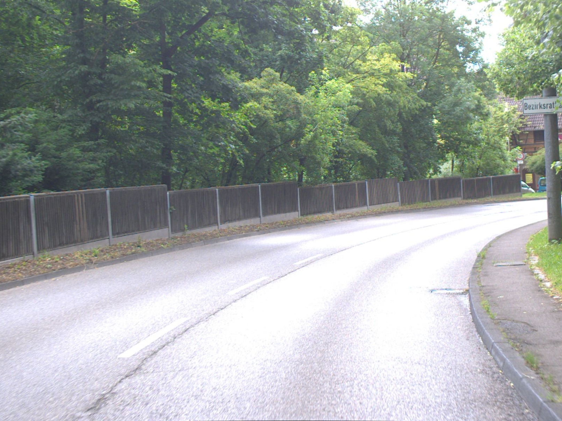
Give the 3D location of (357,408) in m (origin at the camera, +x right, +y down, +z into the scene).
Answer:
(0.53, 1.37, 8.37)

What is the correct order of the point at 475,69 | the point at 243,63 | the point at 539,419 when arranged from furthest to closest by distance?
1. the point at 475,69
2. the point at 243,63
3. the point at 539,419

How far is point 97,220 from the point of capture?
22606 millimetres

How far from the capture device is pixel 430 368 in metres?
10.4

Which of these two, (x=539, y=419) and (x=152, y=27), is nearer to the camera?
(x=539, y=419)

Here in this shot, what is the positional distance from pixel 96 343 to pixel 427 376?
340 cm

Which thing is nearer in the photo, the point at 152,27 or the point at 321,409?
the point at 321,409

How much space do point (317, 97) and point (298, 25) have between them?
6.48m

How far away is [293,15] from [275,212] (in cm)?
580

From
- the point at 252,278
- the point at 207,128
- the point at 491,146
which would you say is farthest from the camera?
the point at 491,146

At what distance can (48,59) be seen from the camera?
30.6m

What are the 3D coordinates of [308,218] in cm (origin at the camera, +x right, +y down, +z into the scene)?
(89, 25, 3874)

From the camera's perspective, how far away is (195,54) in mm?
31059

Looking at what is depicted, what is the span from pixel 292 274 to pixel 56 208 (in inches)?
166

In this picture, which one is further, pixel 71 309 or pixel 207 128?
pixel 207 128

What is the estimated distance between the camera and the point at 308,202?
39.2 m

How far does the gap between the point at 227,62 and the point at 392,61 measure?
1620 centimetres

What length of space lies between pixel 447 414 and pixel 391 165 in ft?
142

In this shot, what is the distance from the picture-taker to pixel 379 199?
47.1 meters

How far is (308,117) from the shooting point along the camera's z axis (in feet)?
125

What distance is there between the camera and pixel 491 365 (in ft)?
34.3

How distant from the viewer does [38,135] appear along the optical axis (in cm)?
2157

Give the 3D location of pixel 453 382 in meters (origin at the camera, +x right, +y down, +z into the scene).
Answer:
(1.36, 1.35, 9.51)
